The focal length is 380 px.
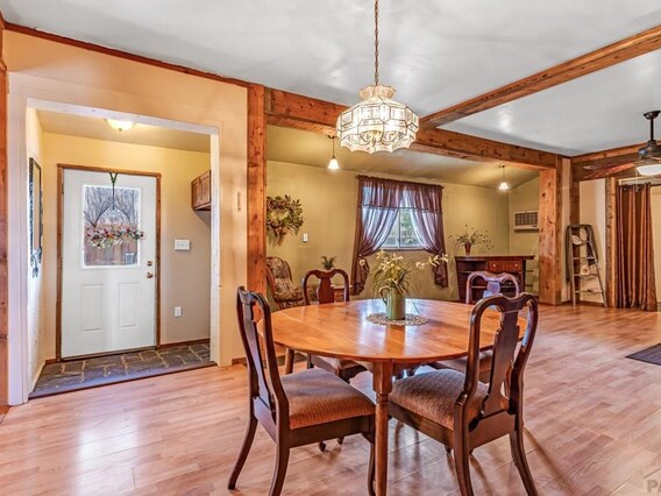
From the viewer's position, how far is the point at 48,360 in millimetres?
3661

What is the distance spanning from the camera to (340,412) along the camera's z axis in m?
1.63

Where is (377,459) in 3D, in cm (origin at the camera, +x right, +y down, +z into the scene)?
(20, 89, 162)

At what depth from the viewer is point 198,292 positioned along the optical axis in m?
4.51

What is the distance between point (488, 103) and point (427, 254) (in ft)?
12.1

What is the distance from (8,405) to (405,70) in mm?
3935

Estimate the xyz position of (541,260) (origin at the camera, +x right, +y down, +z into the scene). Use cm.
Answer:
(377, 22, 697)

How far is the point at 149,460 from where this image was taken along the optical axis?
1981 mm

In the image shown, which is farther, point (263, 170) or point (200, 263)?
point (200, 263)

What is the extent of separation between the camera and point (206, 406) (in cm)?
262

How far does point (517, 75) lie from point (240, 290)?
324 centimetres

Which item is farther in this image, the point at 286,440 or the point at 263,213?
the point at 263,213

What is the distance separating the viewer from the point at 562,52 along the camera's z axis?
10.2 ft

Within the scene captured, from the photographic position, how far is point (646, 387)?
3084 millimetres

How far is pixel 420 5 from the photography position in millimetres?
2386

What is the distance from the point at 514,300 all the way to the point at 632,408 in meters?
1.99

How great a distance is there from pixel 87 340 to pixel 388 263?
3.46 metres

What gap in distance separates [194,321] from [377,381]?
345cm

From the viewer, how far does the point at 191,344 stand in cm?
441

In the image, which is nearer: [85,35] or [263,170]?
[85,35]

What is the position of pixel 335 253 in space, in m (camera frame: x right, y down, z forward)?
(0.08, 0.08, 6.21)

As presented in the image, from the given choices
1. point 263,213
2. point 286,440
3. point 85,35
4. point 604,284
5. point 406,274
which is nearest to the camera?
point 286,440

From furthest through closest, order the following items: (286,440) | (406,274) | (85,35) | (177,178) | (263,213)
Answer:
(177,178)
(263,213)
(85,35)
(406,274)
(286,440)
